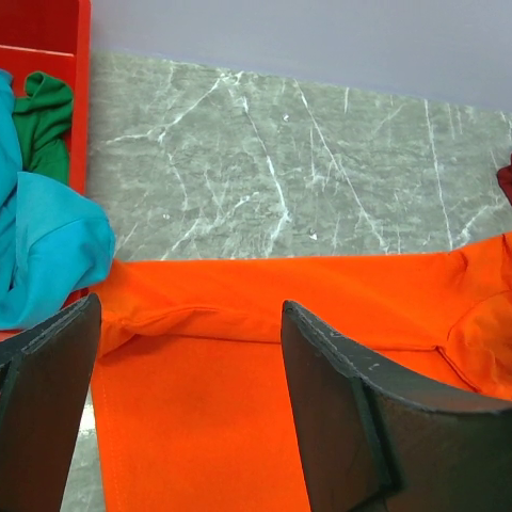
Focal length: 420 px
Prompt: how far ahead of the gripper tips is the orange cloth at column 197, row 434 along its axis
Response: 1.2 in

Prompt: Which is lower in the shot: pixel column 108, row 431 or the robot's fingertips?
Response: pixel column 108, row 431

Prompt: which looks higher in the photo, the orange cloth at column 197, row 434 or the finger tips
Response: the finger tips

